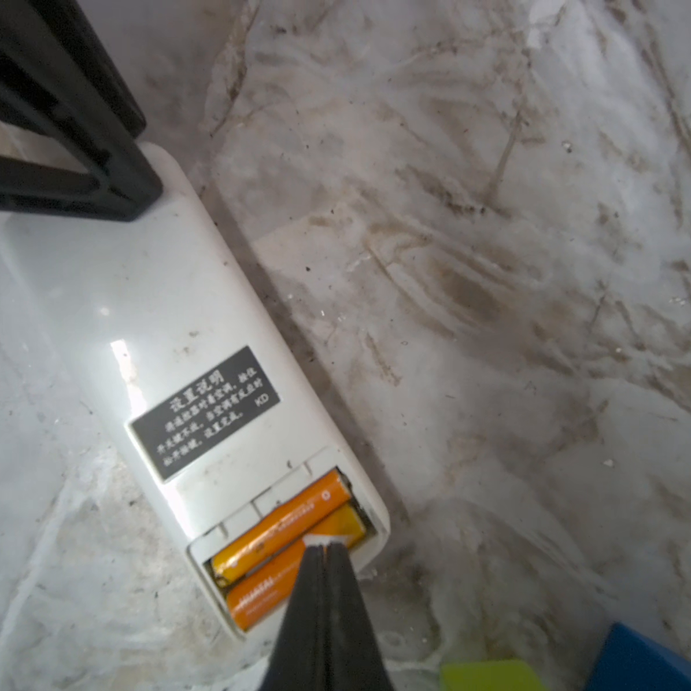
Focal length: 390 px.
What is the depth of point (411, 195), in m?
0.131
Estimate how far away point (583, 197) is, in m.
0.136
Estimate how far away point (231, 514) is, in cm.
10.6
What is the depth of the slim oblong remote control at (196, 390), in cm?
10.1
